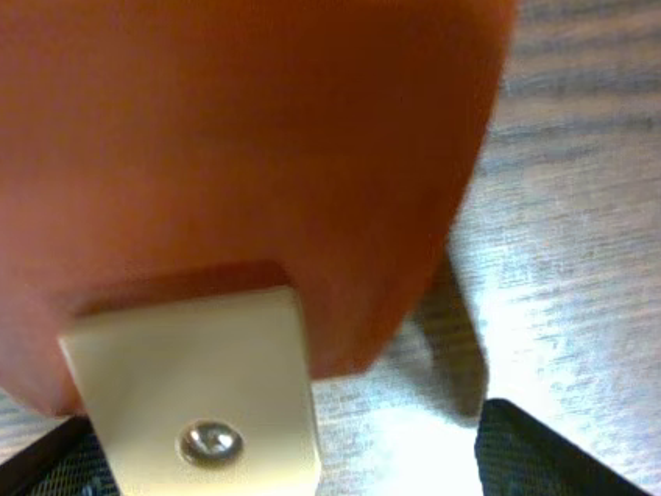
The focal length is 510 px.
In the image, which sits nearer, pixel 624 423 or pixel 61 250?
pixel 61 250

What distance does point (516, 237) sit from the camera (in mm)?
87

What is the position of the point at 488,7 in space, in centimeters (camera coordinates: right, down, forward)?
(2.1, -3.2, 6.9)

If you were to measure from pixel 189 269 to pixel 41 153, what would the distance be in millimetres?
27

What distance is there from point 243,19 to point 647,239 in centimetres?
7.5

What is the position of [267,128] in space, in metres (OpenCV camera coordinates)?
(-0.009, -0.017, 0.072)

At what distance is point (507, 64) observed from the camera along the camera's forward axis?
7.5 centimetres

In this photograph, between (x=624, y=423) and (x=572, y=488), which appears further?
(x=624, y=423)

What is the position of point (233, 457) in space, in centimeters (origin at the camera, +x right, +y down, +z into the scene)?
(-1.5, 3.3, 7.9)

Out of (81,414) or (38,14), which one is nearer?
(38,14)

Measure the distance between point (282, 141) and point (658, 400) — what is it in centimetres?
9.1

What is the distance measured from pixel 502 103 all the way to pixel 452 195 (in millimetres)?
15

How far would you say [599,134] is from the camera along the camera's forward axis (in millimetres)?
81

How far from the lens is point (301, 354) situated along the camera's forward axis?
0.240ft

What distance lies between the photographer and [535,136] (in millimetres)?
80

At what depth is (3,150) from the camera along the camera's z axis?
0.068 meters

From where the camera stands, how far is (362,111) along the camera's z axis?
2.84 inches

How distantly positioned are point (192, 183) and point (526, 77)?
0.170ft

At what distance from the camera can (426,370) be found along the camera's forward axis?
0.314 ft

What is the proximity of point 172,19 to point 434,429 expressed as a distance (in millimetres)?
86

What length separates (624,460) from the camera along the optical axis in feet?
0.363
